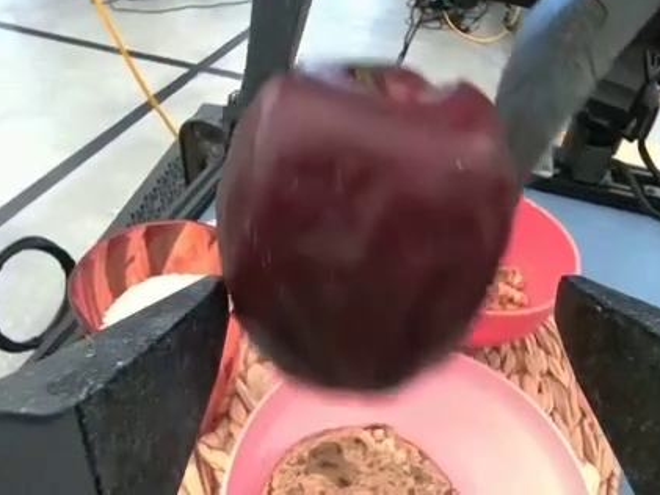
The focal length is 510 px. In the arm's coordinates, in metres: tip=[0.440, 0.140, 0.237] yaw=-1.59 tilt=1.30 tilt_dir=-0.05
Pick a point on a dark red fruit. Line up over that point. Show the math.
Dark red fruit: at (370, 190)
Spot straight below the gripper: (399, 306)
Gap right in the picture ≈ -0.009 m
Gap up in the picture ≈ -0.002 m
Picture right, in the arm's axes = (cos(yaw), sin(yaw)) = (cos(-1.59), sin(-1.59)) = (-0.019, -1.000)
Picture up, in the arm's axes = (-sin(yaw), cos(yaw)) = (1.000, -0.019)
Move = gap right × picture right + gap up × picture up = -0.009 × (-0.019, -1.000) + (-0.002) × (1.000, -0.019) = (-0.002, 0.009) m
New position = tip + move = (0.440, 0.140) + (-0.002, 0.009) = (0.438, 0.149) m
Length of the move = √((-0.002)² + 0.009²) = 0.009 m
Lined up already (within 0.02 m)? 0.009 < 0.02, so yes
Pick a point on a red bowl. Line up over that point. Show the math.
Red bowl: at (541, 252)
Spot straight below the gripper: (399, 306)
Gap right in the picture ≈ 0.149 m
Gap up in the picture ≈ 0.225 m
Picture right, in the arm's axes = (cos(yaw), sin(yaw)) = (cos(-1.59), sin(-1.59)) = (-0.019, -1.000)
Picture up, in the arm's axes = (-sin(yaw), cos(yaw)) = (1.000, -0.019)
Move = gap right × picture right + gap up × picture up = 0.149 × (-0.019, -1.000) + 0.225 × (1.000, -0.019) = (0.222, -0.153) m
New position = tip + move = (0.440, 0.140) + (0.222, -0.153) = (0.662, -0.013) m
Length of the move = √(0.222² + (-0.153)²) = 0.270 m
Lined up already (within 0.02 m)? 0.270 ≥ 0.02, so no
